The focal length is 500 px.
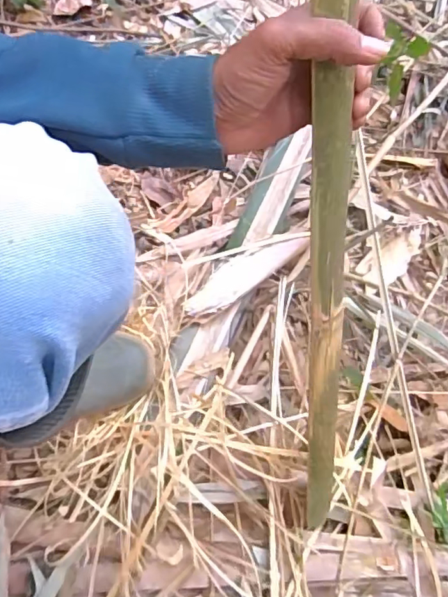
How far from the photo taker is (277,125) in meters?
0.322

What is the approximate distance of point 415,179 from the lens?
41.19 inches

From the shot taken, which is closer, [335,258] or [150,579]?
[335,258]

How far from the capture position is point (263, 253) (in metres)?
0.696

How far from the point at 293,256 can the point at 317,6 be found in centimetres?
47.1

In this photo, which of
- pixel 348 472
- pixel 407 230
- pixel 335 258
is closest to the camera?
pixel 335 258

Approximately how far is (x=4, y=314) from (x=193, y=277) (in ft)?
1.617

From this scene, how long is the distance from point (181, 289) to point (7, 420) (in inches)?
17.51

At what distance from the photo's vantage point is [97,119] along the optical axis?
0.270 meters

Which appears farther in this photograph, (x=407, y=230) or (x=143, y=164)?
(x=407, y=230)

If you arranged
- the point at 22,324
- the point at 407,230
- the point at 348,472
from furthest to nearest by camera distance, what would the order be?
1. the point at 407,230
2. the point at 348,472
3. the point at 22,324

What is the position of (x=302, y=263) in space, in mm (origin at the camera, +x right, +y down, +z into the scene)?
(109, -50, 678)

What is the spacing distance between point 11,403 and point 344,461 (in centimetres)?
47.5

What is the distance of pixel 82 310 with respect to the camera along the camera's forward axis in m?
0.227

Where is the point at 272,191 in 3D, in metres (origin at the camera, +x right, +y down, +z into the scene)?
(0.076, -0.167, 0.745)

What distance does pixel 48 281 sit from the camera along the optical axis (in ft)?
0.681

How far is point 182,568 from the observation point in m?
0.574

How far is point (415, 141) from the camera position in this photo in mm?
1084

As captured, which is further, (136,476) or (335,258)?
(136,476)

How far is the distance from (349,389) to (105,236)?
0.536m

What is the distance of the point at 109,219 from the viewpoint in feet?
0.779

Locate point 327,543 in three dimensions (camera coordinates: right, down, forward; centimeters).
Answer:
(12.6, 29.0, 63.7)

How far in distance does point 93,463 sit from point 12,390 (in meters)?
0.374
